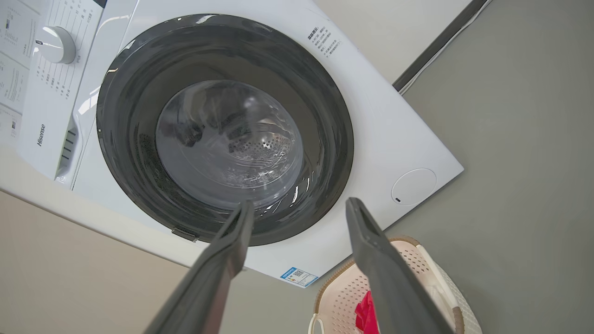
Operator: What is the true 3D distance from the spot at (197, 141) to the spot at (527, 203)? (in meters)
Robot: roughly 0.687 m
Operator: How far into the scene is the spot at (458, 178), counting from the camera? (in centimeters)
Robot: Looks like 56.9 cm.
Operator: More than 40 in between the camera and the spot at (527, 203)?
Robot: no
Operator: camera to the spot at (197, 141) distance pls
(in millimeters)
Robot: That's 513 mm.
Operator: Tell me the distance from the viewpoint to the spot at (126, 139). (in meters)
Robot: 0.447 m, roughly.
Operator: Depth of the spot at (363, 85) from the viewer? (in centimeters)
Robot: Estimated at 42.8 cm.
